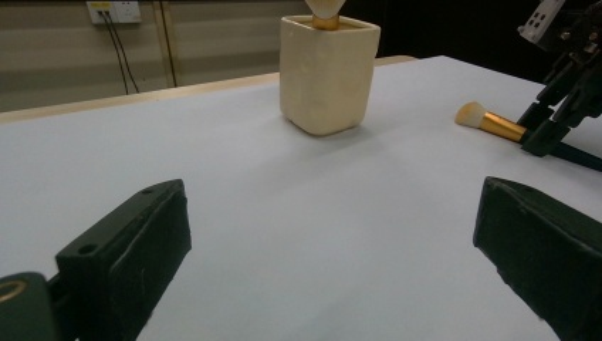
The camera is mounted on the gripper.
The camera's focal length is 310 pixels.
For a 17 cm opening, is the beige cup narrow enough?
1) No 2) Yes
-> 2
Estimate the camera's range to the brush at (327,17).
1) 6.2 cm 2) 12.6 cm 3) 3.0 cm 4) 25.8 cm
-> 4
